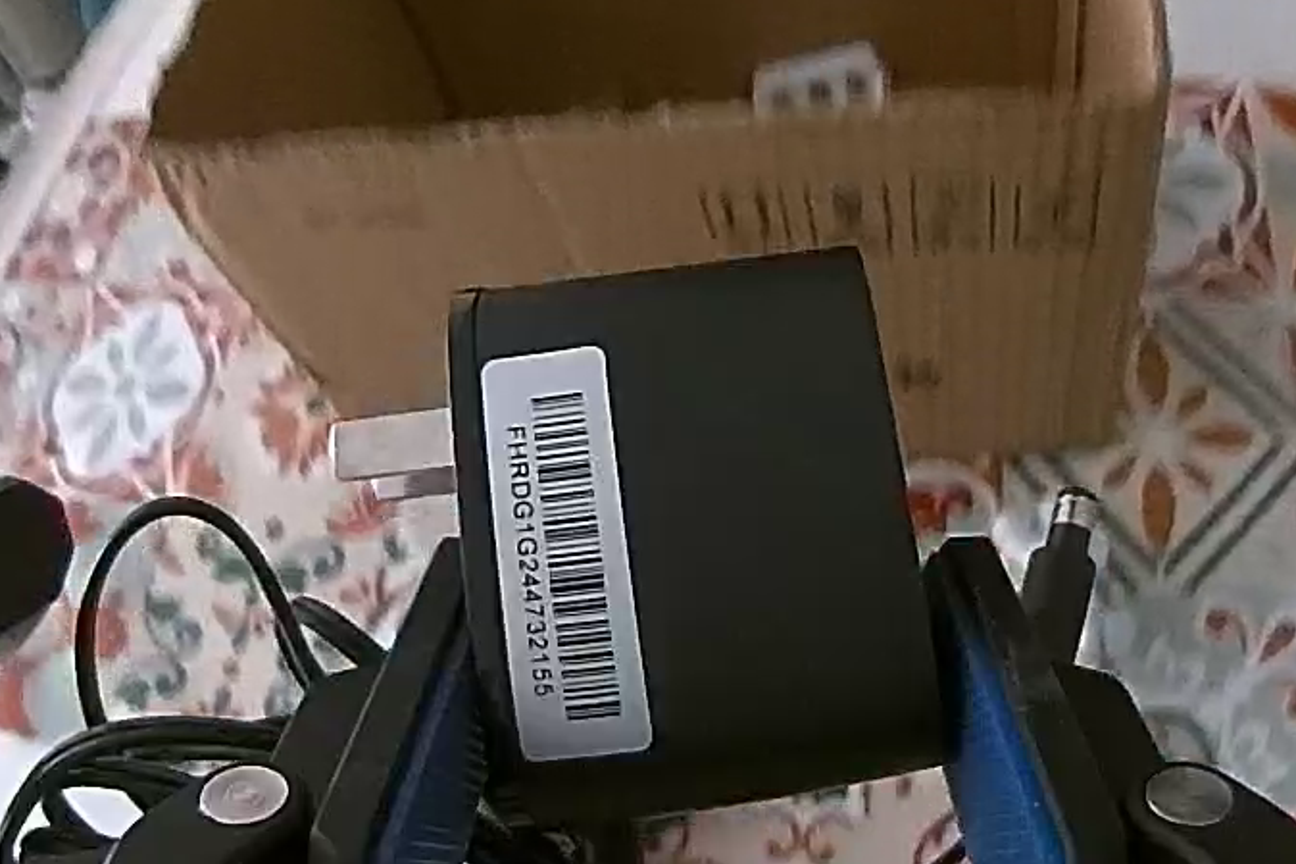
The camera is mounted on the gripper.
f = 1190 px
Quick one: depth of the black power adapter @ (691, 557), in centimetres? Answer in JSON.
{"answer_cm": 10.5}

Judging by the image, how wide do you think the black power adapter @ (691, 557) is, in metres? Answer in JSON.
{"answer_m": 0.041}

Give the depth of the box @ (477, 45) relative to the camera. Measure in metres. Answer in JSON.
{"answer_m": 0.416}

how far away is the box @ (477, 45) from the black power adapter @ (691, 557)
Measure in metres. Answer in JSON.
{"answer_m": 0.339}

